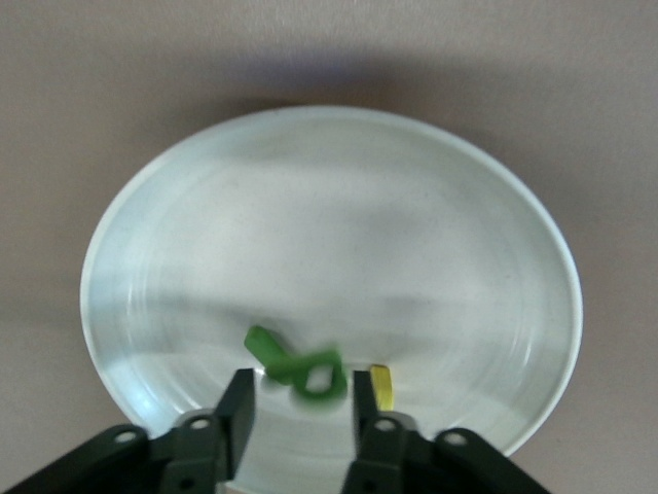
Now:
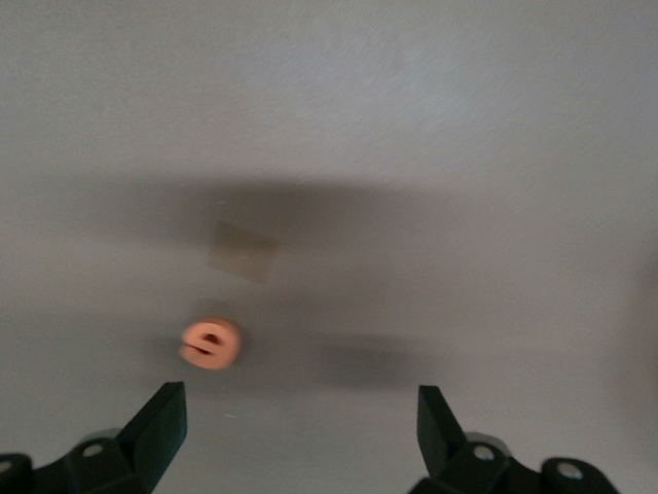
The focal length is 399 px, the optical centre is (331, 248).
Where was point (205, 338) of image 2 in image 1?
out of view
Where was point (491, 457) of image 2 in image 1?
on the gripper
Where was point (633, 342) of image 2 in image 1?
[77, 308]
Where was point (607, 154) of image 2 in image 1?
out of view
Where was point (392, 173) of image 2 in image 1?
out of view
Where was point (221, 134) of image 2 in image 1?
out of view
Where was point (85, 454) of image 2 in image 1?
on the gripper
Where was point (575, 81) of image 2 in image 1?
out of view
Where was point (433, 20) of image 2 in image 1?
out of view
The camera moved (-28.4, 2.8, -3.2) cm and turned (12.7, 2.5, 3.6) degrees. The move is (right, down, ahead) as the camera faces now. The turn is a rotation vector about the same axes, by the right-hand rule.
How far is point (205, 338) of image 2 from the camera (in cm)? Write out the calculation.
Same point in image 1: out of view, so can't triangulate
Estimated depth ≈ 19.6 cm
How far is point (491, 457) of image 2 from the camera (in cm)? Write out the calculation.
Same point in image 1: it moves with the camera, so can't triangulate
Estimated depth ≈ 10.1 cm
